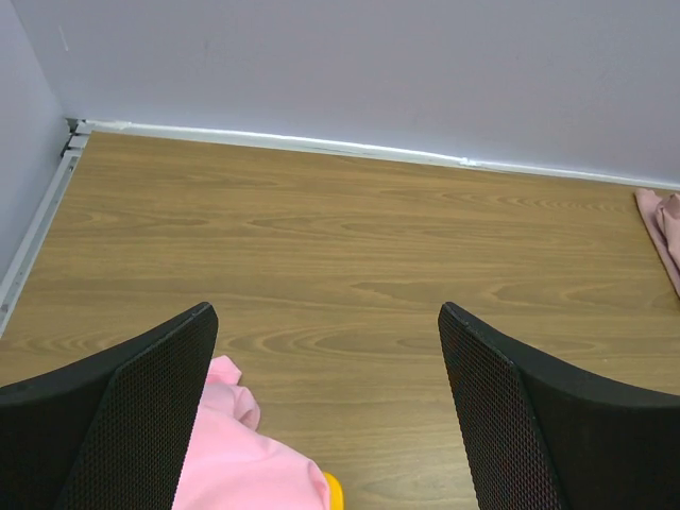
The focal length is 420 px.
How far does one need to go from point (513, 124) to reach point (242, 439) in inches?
23.24

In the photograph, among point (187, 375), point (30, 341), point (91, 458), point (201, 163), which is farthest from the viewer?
point (201, 163)

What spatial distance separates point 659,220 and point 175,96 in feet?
2.49

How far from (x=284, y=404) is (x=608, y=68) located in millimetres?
615

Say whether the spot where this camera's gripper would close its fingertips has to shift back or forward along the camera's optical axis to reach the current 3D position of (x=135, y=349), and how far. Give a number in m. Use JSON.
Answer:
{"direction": "back", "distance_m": 0.051}

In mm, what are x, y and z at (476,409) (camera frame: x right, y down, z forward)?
(36, 40, 110)

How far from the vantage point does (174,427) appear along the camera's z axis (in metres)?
0.11

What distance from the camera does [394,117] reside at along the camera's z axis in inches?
24.67

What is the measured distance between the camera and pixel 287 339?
0.46m

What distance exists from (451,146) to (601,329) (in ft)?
1.15

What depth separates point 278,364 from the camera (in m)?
0.44

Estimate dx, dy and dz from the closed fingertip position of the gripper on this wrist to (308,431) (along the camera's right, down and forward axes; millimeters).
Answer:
(-27, 150, 258)

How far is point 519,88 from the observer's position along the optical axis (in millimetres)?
594

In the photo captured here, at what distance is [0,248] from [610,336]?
0.75m

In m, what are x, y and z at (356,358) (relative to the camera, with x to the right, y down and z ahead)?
(0.015, 0.109, 0.459)

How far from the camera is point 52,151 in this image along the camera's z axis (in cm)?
57.3

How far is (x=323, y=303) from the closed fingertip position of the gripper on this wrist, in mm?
344

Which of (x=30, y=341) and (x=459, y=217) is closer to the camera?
(x=30, y=341)

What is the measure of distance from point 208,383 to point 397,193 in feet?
1.21

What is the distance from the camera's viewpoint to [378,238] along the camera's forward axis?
561mm

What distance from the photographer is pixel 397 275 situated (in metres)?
0.53

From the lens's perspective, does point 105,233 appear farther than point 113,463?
Yes

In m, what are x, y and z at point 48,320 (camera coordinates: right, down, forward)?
(-0.302, 0.062, 0.422)

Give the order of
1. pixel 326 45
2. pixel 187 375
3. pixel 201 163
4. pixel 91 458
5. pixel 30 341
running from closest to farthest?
pixel 91 458 < pixel 187 375 < pixel 30 341 < pixel 326 45 < pixel 201 163

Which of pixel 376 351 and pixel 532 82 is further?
pixel 532 82

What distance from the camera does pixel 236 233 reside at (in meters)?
0.52

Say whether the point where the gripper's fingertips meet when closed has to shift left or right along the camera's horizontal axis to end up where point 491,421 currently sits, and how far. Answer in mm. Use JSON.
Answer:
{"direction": "right", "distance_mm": 42}
